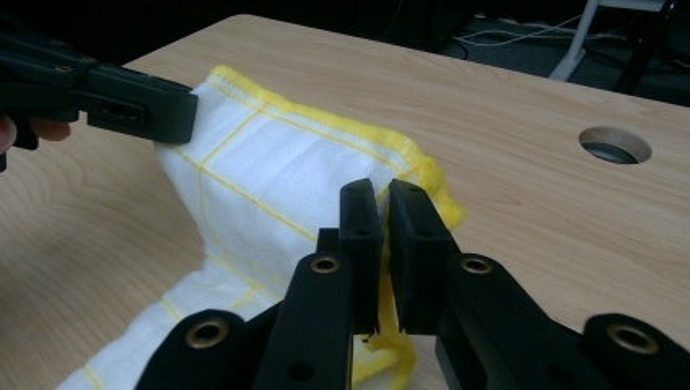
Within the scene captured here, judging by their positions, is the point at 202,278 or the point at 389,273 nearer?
the point at 389,273

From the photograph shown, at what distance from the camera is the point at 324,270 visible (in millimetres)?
68

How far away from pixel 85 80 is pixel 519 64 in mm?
1816

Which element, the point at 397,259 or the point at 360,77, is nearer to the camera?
the point at 397,259

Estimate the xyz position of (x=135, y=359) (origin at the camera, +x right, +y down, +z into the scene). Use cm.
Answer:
(-10.5, 8.4, 17.7)

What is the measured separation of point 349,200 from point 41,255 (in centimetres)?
27.6

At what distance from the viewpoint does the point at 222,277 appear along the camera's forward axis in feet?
0.688

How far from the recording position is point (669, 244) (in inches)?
8.47

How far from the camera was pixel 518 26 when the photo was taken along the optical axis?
1897 mm

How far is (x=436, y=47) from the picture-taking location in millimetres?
1722

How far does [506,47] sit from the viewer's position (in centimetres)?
173.4

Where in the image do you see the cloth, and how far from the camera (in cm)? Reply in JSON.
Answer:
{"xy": [261, 163], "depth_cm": 12.2}

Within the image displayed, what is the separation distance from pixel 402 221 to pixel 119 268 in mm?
232

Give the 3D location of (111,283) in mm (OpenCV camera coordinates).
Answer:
(-152, 58, 229)

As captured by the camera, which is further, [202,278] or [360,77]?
[360,77]

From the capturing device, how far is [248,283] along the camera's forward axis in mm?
203

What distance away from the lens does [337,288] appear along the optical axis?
0.205 feet

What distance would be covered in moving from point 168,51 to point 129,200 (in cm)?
30.4
